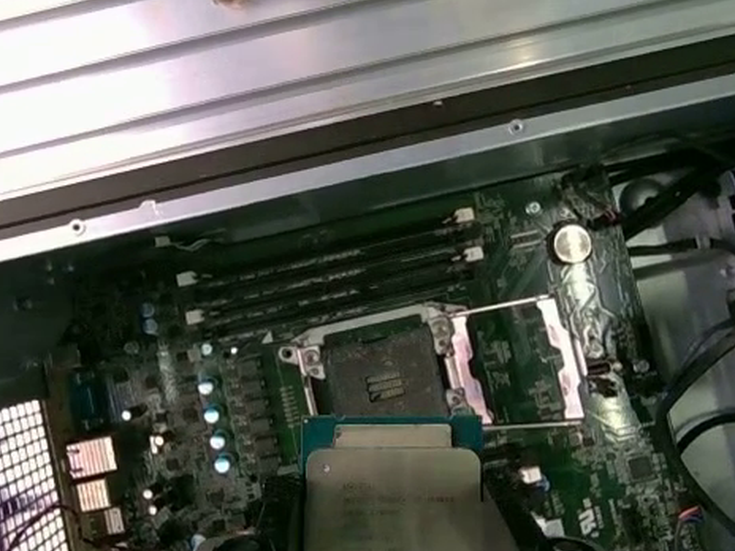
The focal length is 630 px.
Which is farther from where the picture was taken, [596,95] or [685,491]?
[685,491]

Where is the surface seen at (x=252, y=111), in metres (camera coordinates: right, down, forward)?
(-0.066, -0.094, 0.357)

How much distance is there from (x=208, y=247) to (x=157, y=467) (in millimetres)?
119

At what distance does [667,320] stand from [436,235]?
139mm

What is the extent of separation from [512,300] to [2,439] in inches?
9.84

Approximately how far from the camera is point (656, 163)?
13.94 inches

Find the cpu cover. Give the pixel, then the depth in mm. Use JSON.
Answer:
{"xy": [525, 368], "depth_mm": 336}

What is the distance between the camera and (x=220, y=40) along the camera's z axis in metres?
0.361

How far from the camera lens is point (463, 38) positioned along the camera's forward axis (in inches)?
14.13

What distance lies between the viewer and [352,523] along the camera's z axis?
153 mm

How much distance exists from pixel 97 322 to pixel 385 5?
242 mm

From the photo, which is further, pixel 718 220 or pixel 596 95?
pixel 718 220

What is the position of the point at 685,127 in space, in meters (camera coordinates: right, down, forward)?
(0.150, -0.070, 0.296)

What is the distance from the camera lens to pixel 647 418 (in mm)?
335

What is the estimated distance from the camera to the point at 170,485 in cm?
33.0

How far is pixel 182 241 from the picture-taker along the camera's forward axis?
1.016 feet

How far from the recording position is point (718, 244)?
1.141 ft
